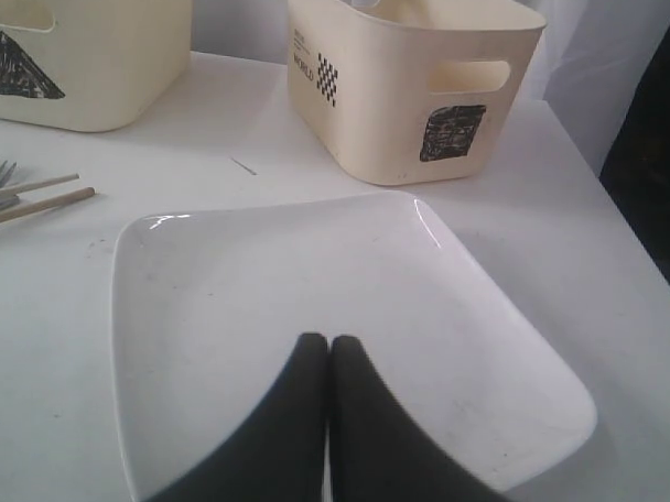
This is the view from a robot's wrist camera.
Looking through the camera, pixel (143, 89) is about 54.0 centimetres away.
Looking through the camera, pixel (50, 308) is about 35.3 centimetres away.
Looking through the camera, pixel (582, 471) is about 31.6 centimetres away.
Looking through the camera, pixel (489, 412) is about 33.5 centimetres away.
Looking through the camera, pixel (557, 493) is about 30.3 centimetres away.
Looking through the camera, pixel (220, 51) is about 74.3 centimetres away.
